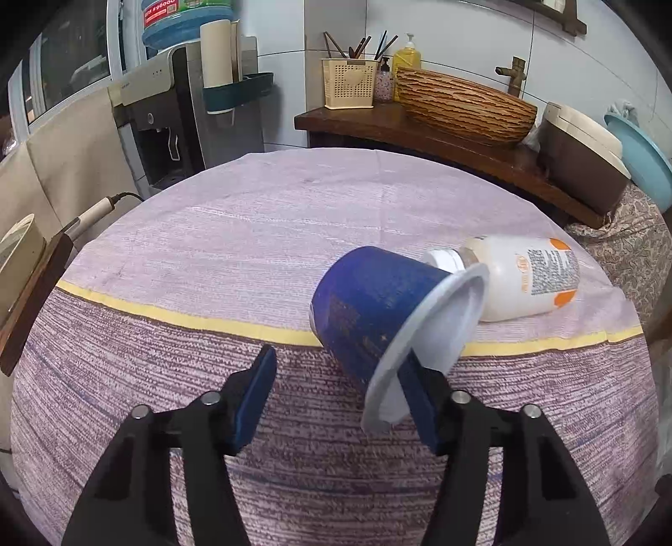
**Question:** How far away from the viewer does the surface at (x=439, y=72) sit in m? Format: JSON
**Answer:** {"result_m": 0.607}

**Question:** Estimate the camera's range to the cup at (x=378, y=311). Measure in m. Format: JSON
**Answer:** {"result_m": 0.091}

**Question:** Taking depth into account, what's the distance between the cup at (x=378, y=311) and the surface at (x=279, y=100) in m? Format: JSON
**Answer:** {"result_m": 0.727}

